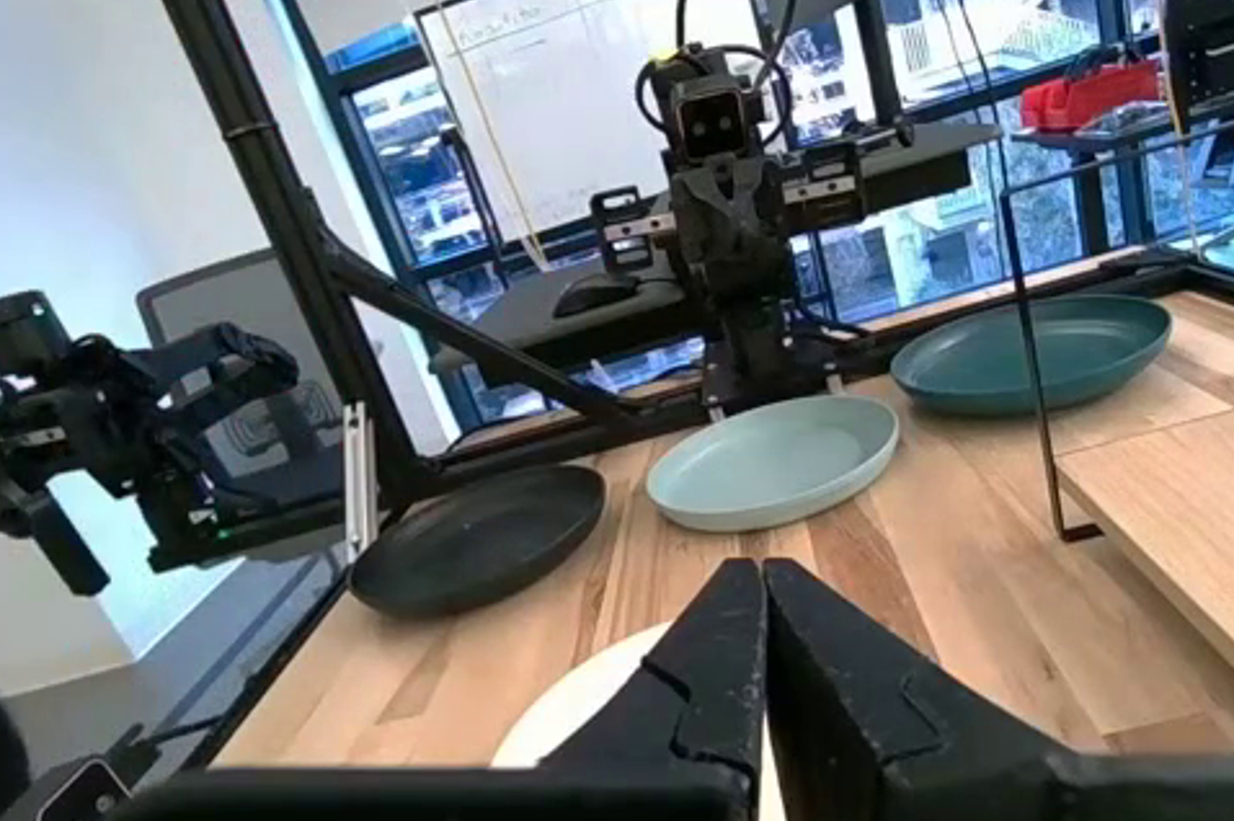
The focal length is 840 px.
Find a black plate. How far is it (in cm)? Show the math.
Pixel: (494, 535)
Endpoints: (364, 603), (602, 484)
Apparent span = sqrt((602 - 364)^2 + (603 - 484)^2) = 266 px
Real span ≈ 19.0 cm
Distance = focal length * real span / apparent span = 840 * 19.0 / 266 = 60.0 cm
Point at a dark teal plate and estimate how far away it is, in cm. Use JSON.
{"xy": [1101, 331], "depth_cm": 64.4}
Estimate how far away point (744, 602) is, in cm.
8.9
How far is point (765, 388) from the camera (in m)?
0.75
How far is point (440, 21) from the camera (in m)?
3.20
